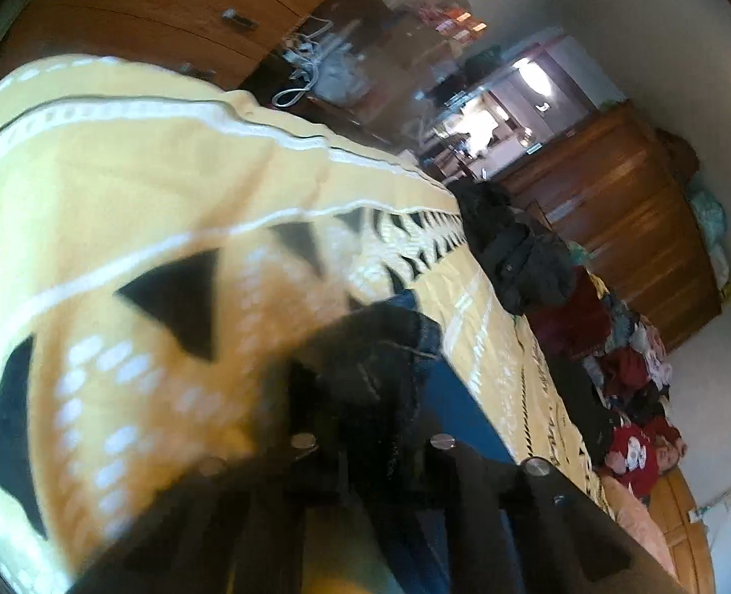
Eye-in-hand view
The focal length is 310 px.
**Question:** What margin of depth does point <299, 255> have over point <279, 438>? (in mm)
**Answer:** 48 mm

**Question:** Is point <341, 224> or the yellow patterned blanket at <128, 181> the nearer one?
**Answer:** the yellow patterned blanket at <128, 181>

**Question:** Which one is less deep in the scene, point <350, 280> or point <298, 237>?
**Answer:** point <298, 237>

